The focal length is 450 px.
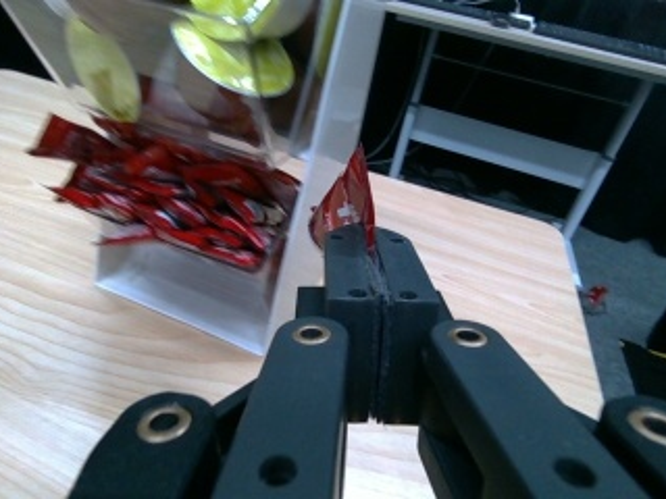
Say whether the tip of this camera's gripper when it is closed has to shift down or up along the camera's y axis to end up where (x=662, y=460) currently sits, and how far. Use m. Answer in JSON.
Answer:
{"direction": "down", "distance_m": 0.017}

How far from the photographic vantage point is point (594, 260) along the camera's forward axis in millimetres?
1857

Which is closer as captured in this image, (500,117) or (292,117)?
(292,117)

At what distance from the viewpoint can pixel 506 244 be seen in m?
0.47

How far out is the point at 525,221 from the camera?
0.52m

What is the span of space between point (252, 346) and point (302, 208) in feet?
0.33

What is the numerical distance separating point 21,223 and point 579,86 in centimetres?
186.4

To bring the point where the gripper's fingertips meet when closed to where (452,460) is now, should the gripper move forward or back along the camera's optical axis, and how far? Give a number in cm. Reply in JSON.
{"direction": "back", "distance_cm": 4.2}

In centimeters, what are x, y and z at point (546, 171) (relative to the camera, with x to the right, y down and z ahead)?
(83.6, -30.6, 178.2)

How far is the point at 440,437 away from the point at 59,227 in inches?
14.97

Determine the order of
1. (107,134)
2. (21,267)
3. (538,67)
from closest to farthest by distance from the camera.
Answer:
(107,134) → (21,267) → (538,67)

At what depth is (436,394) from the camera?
0.245ft

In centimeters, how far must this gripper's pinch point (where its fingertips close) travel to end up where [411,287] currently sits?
2.9

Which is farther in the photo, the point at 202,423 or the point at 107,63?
the point at 107,63

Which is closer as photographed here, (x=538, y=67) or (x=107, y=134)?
(x=107, y=134)

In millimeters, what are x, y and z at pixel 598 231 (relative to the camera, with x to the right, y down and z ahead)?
(1196, -79, 2049)

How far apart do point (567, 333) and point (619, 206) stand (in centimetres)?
193.1

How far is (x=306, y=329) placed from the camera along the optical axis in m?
0.07

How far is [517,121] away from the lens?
182.7cm

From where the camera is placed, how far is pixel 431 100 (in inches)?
74.59

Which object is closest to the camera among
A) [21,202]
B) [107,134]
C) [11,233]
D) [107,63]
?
[107,63]

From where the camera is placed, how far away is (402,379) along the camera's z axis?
0.267 ft

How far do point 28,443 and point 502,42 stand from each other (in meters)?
1.44

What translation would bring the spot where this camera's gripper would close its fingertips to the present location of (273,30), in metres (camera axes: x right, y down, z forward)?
(-0.031, -0.096, 0.071)

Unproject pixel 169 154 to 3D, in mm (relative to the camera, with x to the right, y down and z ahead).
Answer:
(-84, -48, 230)

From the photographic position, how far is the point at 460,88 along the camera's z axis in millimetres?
1831

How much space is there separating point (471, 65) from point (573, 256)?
87.2 cm
